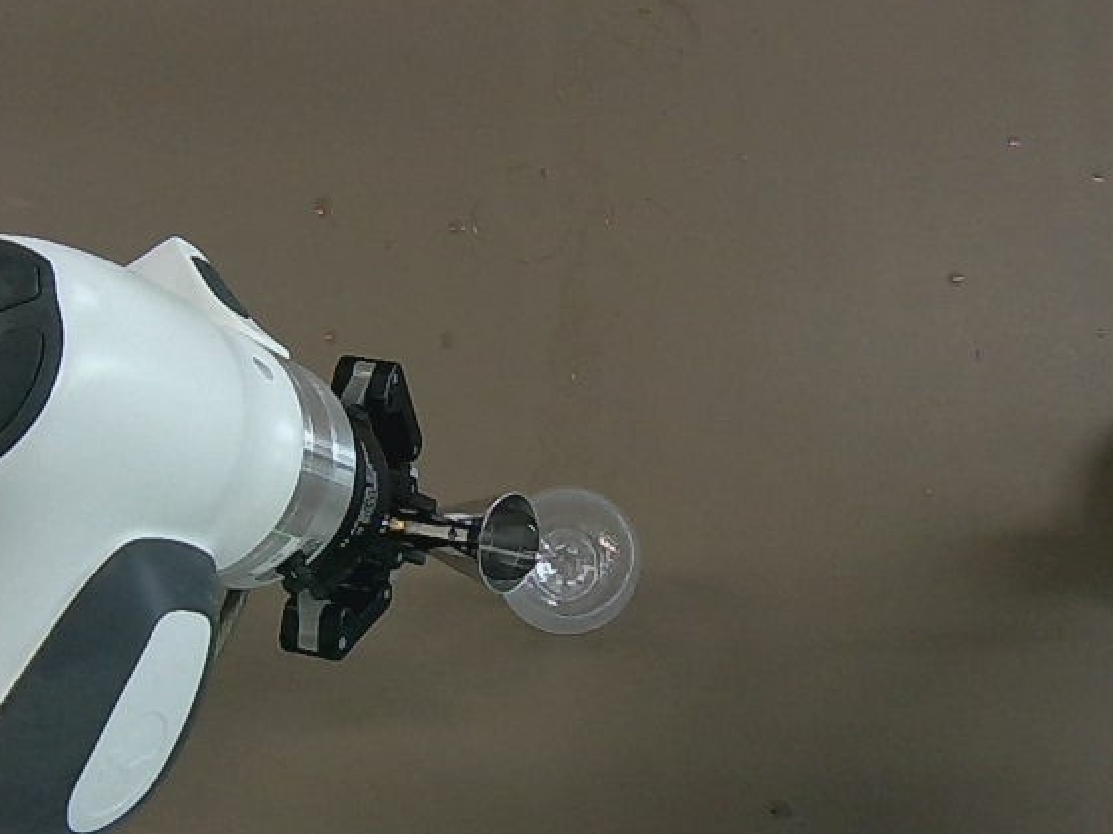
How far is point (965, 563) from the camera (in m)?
0.849
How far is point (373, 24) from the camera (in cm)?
88.8
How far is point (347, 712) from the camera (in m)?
0.839
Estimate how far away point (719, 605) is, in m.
0.848
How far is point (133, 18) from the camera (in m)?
0.888
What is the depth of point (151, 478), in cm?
35.7
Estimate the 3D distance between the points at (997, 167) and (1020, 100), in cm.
4.9
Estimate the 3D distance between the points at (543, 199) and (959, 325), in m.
0.279
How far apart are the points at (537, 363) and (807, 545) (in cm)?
20.5
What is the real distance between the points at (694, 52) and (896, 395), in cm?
25.9
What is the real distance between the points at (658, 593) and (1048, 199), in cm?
36.1
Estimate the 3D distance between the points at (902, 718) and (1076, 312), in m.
0.284
